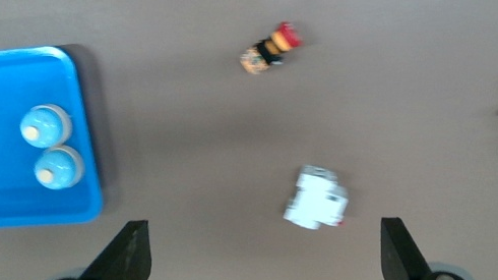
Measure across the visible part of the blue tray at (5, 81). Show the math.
Physical size ≈ 26.3 cm
Edges: (24, 49), (33, 224)
Apparent size = √((33 − 24)² + (224 − 49)²) = 175 px
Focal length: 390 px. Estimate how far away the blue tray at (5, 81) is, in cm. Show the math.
Distance = focal length × physical size ÷ apparent size = 390 × 26.3 ÷ 175 = 58.6 cm
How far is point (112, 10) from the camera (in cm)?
54.7
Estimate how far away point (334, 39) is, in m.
0.525
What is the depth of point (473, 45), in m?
0.510
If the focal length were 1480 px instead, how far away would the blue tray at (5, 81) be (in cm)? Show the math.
Distance = focal length × physical size ÷ apparent size = 1480 × 26.3 ÷ 175 = 222.4 cm
